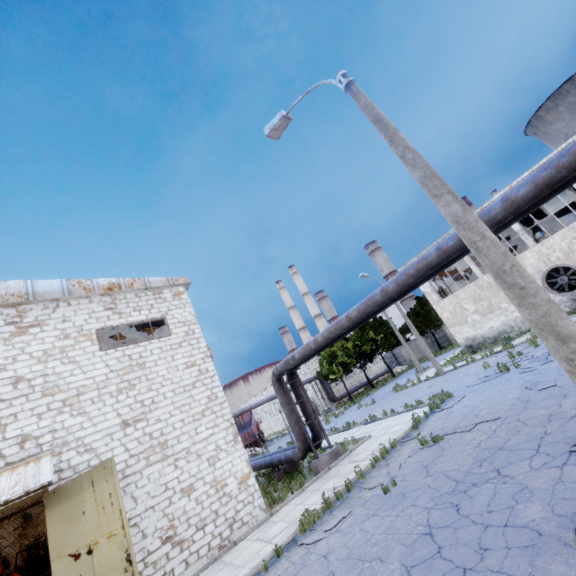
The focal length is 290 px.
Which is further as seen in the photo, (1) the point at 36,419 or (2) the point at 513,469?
(1) the point at 36,419

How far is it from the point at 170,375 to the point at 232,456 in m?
4.31

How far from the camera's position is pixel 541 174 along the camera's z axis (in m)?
6.36

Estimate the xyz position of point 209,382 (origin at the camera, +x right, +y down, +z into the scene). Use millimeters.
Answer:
(-3621, 4324, 13242)

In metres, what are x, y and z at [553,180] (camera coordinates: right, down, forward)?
(5.78, -2.34, 6.25)

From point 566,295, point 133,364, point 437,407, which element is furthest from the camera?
point 566,295

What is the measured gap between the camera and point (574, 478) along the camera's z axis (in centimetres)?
520

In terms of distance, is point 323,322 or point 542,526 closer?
point 542,526

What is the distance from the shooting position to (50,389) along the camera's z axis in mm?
10281

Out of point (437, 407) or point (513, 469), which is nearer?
point (513, 469)

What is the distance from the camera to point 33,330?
36.0 feet

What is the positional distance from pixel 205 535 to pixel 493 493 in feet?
31.3

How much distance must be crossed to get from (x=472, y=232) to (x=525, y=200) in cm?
331

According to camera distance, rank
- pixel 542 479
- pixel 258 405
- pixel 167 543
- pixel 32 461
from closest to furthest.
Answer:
pixel 542 479 < pixel 32 461 < pixel 167 543 < pixel 258 405

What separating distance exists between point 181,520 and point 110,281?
32.9ft

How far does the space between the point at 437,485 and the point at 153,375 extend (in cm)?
1077

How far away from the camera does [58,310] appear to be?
11742 millimetres

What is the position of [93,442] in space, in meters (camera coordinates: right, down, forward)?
(-6.82, 5.40, 10.08)

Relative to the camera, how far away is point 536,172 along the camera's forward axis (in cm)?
645

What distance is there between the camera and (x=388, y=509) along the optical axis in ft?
24.1

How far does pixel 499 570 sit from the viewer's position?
4.18 m

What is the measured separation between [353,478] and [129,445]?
822cm

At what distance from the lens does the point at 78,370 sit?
1099cm
